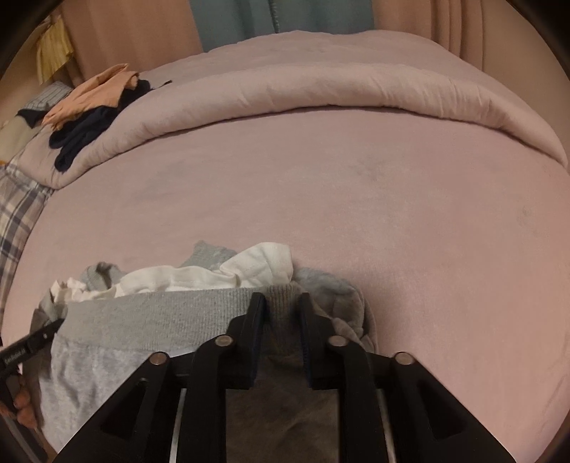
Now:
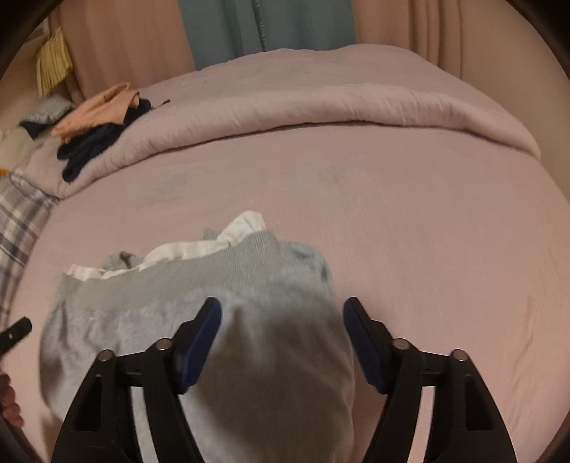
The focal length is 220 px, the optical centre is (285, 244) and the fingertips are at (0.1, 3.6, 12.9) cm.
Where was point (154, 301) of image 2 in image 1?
[129, 346]
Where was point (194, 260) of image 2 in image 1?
[185, 296]
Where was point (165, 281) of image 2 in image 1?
[144, 320]
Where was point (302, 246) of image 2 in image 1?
[335, 280]
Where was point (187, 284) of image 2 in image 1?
[176, 329]
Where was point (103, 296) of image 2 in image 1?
[76, 324]
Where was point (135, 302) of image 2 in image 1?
[108, 340]
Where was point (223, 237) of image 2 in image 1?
[228, 268]
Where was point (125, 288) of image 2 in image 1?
[97, 318]
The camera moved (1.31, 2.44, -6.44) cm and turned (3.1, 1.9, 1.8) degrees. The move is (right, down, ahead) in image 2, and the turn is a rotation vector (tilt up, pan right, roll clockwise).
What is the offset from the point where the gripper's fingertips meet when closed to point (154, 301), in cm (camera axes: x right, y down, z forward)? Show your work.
In image 1: (129, 346)
Lens distortion: too large to triangulate
Estimated depth ≈ 16.4 cm
Right of the camera ≈ -11.5 cm
Down from the camera ≈ 5.0 cm
Offset = (right, down, depth) - fingertips = (-11.5, 5.0, 16.4) - (0.1, 3.6, 12.9) = (-11.6, 1.4, 3.5) cm
Would closing now pinch that exact spot? no
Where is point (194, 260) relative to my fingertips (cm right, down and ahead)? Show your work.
In image 1: (185, 296)
Lens distortion: small
With the camera's turn undone = (185, 296) rotated by (-3.1, -1.9, -1.8) degrees = (176, 313)
Parallax in y = 313 - 260 = 53 px
Pixels from centre = 313 - 244 = 69 px
Depth = (focal length × move down - pixels from centre × move ahead) / parallax = (220 × 2.44 - 69 × (-6.44)) / 53 = (536.8 - (-444.36)) / 53 = 981.16 / 53 = 18.5 cm
Right of the camera ≈ -8.1 cm
Down from the camera ≈ 1.4 cm
Offset = (right, down, depth) - fingertips = (-8.1, 1.4, 18.5) - (0.1, 3.6, 12.9) = (-8.2, -2.2, 5.6) cm
Would closing now pinch that exact spot? no
